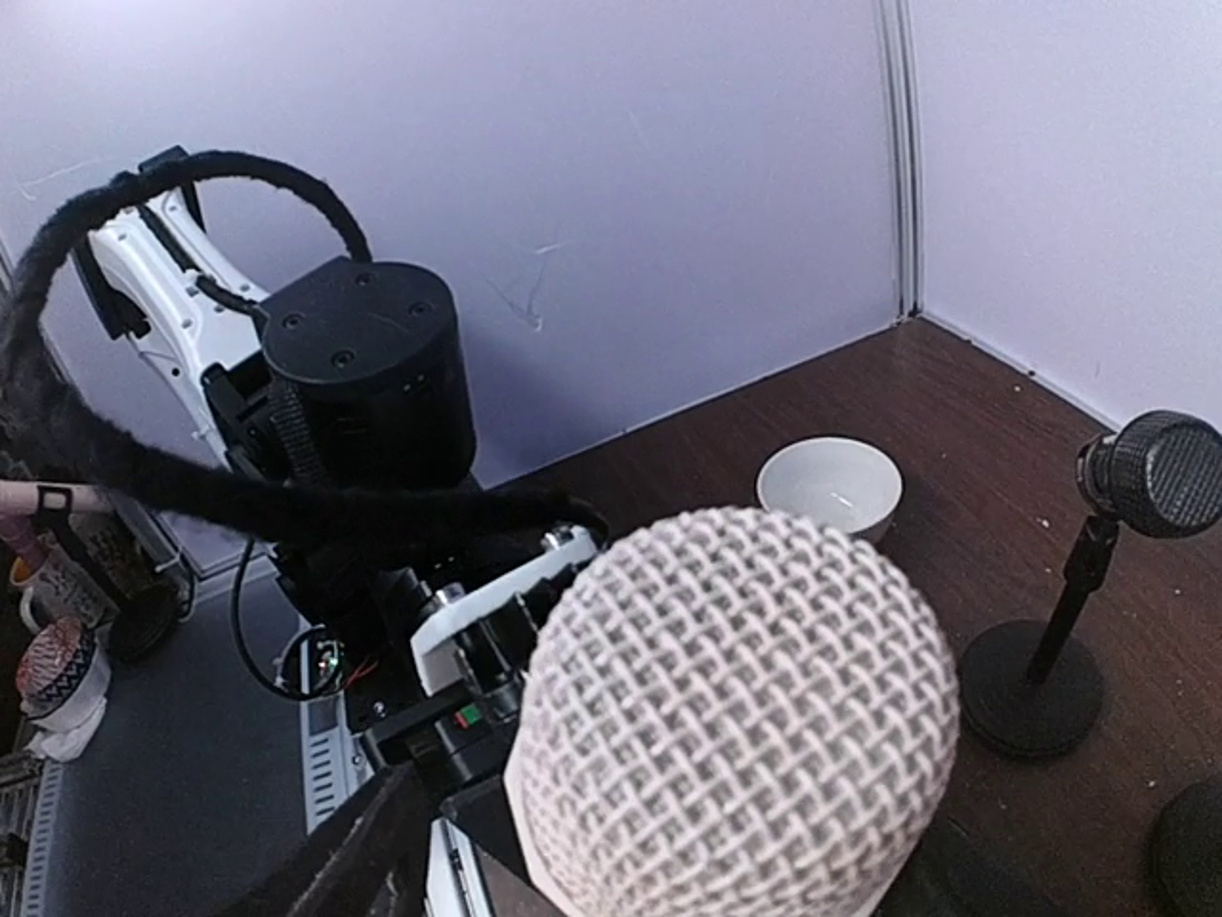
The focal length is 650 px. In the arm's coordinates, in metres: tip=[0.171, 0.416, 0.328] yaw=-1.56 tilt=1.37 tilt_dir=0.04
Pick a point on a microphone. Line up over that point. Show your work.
Microphone: at (739, 721)
Where the gripper would land: (631, 801)
Error right in the picture ≈ 0.019 m
Error up in the picture ≈ -0.009 m, after correcting for the viewing angle (in raw pixels, the point is above the landing spot)
Picture right, in the arm's axes = (cos(yaw), sin(yaw)) = (cos(-1.56), sin(-1.56)) = (0.011, -1.000)
Picture up, in the arm's axes = (-sin(yaw), cos(yaw)) = (1.000, 0.011)
Move = error right × picture right + error up × picture up = 0.019 × (0.011, -1.000) + (-0.009) × (1.000, 0.011) = (-0.009, -0.019) m
Target = tip + move = (0.171, 0.416) + (-0.009, -0.019) = (0.162, 0.397) m
Distance to move = √((-0.009)² + (-0.019)²) = 0.021 m
Lined up already (within 0.02 m)? 0.021 ≥ 0.02, so no
